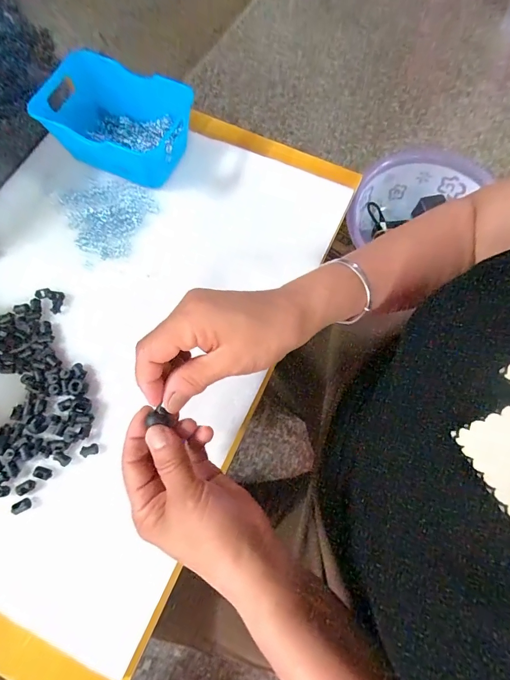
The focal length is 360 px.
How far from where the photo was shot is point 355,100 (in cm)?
109.2

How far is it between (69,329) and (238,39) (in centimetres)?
120.2

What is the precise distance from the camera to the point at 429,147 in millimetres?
1122

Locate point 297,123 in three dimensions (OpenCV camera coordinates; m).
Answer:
(0.128, -0.648, 1.071)

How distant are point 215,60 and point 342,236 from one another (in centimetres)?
77.4

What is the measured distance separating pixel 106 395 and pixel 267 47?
4.388ft

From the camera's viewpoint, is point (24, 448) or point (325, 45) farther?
point (325, 45)

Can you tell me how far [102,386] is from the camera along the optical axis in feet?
1.14

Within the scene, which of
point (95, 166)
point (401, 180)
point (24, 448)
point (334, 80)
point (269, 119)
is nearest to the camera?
point (24, 448)

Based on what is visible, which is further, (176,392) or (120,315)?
(120,315)

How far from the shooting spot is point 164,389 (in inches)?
9.38

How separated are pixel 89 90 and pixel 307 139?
2.694 ft

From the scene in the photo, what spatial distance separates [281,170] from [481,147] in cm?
99.3

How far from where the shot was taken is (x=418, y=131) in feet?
3.58

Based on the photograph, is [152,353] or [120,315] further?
[120,315]

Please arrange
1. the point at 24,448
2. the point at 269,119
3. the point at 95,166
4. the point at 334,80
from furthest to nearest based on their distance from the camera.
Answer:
the point at 334,80 → the point at 269,119 → the point at 95,166 → the point at 24,448

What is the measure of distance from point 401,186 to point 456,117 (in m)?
0.53

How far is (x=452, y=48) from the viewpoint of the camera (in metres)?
1.12

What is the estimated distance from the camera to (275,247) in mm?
414

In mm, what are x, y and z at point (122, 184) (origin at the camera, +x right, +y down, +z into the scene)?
(-154, -181, 416)

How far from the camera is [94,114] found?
16.52 inches

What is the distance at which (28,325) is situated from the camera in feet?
1.18

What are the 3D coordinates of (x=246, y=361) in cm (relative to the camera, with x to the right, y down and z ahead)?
(-0.5, 1.4, 23.5)
